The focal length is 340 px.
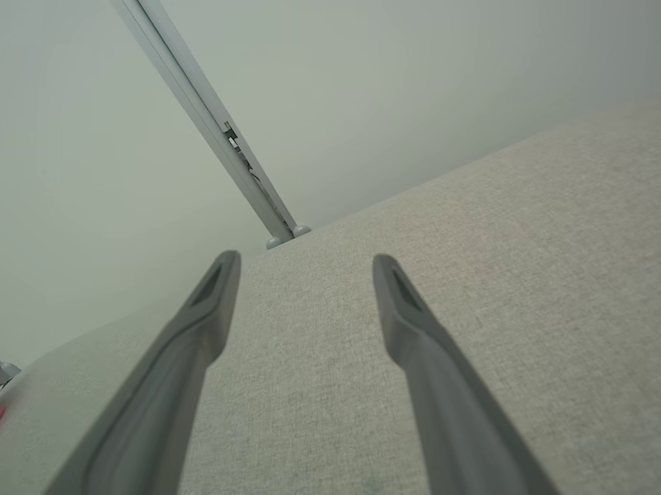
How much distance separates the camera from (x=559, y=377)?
6.84 inches

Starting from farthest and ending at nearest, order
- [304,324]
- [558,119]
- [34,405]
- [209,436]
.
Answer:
[558,119], [34,405], [304,324], [209,436]

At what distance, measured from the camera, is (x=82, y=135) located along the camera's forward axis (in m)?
0.607

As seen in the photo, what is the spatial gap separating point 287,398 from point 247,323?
10.6 cm

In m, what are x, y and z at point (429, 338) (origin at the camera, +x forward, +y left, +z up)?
(0.075, -0.022, -0.020)

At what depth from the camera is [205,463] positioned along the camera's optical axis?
0.220 m

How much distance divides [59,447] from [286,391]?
0.256m

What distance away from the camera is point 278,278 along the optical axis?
364 mm

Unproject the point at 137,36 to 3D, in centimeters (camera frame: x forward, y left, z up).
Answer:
(52.7, 32.2, 35.3)

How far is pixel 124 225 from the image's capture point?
710mm

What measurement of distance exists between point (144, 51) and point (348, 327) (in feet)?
1.921

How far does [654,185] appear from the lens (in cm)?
24.2

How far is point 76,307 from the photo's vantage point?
0.835 meters

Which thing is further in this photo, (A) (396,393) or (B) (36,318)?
(B) (36,318)

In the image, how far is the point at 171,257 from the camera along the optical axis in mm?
757

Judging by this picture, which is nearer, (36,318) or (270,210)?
(270,210)

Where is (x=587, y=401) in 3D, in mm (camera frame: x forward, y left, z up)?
(161, -120, -73)

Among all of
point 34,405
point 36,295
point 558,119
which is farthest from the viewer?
point 36,295

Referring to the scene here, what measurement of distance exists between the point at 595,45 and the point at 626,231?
0.514 metres

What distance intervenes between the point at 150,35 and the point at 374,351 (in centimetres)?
61.6

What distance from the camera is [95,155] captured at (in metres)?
0.628

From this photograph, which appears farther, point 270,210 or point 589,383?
point 270,210

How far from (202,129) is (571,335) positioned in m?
0.622
